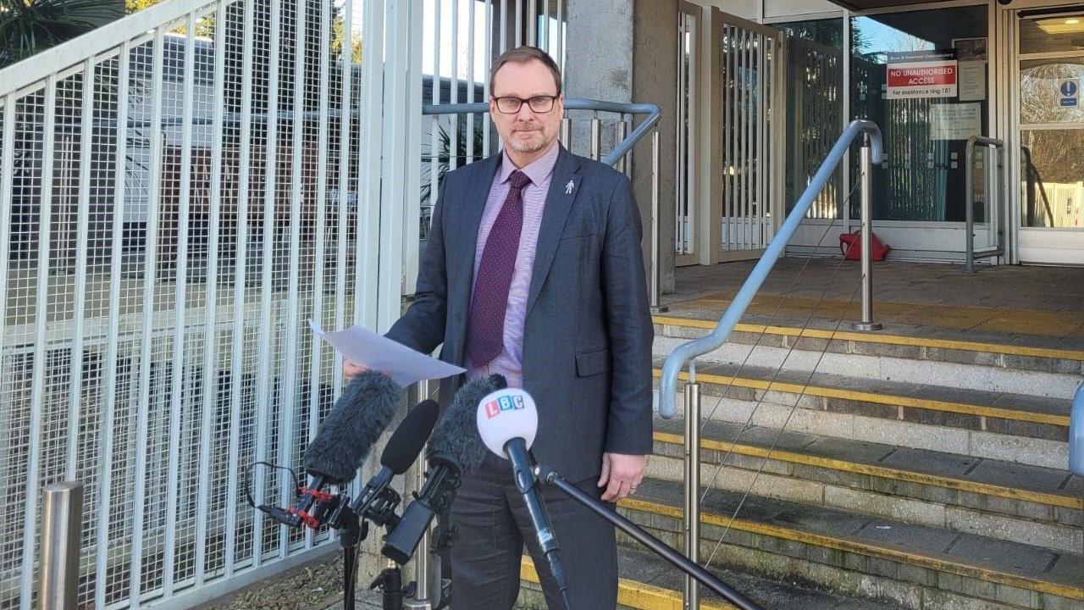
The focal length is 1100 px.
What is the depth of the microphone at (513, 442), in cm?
168.8
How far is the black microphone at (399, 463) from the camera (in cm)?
184.2
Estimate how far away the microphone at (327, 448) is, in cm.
186.6
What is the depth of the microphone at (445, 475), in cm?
177.4
